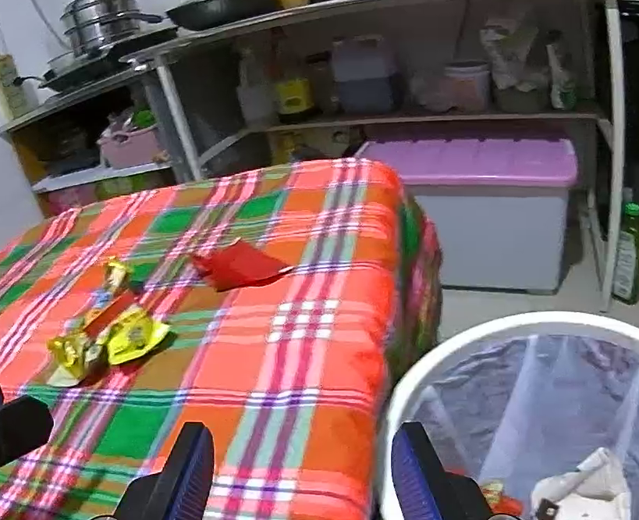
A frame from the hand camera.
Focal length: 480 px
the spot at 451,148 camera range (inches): 44
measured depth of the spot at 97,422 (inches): 11
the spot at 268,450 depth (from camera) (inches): 9
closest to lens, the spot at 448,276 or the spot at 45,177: spot at 448,276
